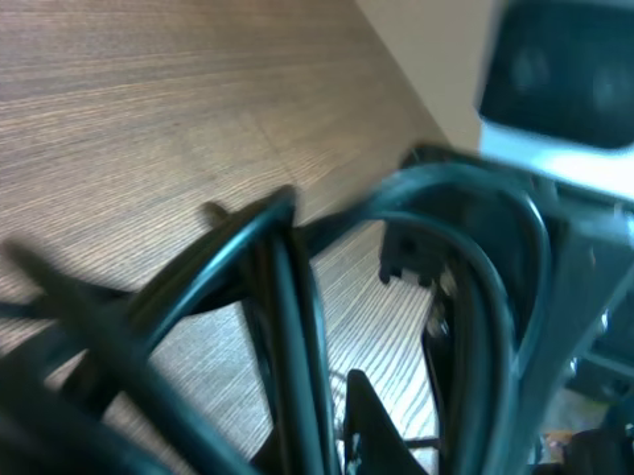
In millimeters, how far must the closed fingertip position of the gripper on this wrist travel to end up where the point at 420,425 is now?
371

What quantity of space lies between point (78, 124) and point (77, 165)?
0.114ft

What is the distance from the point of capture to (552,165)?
0.119m

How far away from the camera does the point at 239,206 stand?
0.380m

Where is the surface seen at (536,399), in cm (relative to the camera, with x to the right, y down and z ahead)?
(5.2, 3.8, 9.7)

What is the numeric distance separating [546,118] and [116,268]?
0.263 meters

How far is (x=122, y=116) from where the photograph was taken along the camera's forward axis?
0.337 m

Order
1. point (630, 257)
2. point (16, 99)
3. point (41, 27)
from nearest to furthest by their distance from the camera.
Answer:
point (630, 257) < point (16, 99) < point (41, 27)

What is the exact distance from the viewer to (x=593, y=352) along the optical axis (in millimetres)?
143

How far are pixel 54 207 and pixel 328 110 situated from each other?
0.364m

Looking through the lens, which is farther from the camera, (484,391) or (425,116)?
(425,116)

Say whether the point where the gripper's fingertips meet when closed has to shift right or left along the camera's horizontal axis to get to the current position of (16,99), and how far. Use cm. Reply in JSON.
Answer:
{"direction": "left", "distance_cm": 19.9}

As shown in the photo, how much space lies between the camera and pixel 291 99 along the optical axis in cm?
50.8

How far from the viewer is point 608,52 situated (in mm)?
92

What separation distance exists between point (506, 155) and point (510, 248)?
0.031 m

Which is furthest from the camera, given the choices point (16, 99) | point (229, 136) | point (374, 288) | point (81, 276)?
point (374, 288)

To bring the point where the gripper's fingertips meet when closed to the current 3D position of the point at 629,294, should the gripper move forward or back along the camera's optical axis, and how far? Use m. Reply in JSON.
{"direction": "forward", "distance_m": 0.039}

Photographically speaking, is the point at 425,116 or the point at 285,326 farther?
the point at 425,116

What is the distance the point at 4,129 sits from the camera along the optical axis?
275 mm

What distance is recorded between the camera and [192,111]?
15.32 inches

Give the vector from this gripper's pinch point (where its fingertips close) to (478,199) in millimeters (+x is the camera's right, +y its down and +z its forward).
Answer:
(40, -44, 20)

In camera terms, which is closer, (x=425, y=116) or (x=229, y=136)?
(x=229, y=136)

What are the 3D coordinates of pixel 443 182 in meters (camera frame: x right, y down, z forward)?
(0.035, -0.015, 0.118)

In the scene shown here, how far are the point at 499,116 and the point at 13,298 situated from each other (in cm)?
25.8

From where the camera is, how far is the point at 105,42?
35.6cm

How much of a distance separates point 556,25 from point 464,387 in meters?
0.084

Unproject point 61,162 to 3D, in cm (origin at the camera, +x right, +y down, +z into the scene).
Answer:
(-16.8, -4.9, 29.0)
